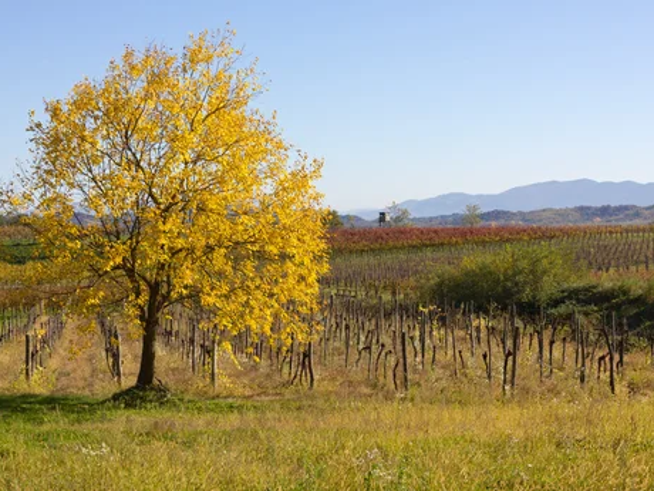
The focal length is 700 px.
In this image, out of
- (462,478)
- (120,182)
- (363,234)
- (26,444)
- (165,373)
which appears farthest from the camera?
(363,234)

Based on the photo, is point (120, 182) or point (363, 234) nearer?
point (120, 182)

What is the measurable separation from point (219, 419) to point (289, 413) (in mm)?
1446

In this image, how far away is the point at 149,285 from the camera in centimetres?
1643

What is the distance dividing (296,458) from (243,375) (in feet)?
39.5

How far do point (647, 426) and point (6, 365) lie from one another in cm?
1963

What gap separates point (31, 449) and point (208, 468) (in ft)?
13.1

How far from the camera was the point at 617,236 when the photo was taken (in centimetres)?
6666

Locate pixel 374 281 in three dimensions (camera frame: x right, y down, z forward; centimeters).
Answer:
(317, 236, 4632)

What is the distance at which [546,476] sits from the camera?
288 inches

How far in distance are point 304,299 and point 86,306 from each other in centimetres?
480

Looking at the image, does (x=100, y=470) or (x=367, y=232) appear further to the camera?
(x=367, y=232)

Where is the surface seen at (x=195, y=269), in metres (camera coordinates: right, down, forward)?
(-2.95, 0.54, 15.87)

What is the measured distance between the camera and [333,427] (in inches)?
427

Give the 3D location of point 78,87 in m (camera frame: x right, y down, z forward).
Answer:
(-5.43, -3.46, 15.55)

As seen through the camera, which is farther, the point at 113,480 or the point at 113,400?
the point at 113,400

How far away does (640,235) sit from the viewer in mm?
67795

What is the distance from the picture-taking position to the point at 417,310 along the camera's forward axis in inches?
1238

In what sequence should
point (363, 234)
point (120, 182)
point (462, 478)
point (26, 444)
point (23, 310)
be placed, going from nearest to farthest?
point (462, 478), point (26, 444), point (120, 182), point (23, 310), point (363, 234)

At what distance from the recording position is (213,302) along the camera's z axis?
1556 cm

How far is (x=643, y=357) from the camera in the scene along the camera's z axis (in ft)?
67.2

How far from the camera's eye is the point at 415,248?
7019 cm

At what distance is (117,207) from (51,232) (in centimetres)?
151
